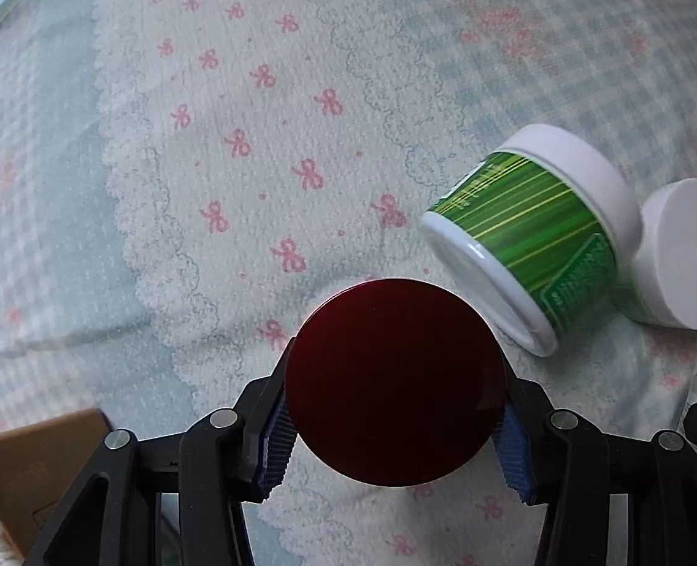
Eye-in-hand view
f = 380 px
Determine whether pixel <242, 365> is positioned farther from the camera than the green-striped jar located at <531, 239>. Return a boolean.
True
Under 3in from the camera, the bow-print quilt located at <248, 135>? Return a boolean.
False
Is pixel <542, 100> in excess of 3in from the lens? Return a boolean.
True
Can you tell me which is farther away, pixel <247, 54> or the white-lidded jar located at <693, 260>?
Pixel <247, 54>
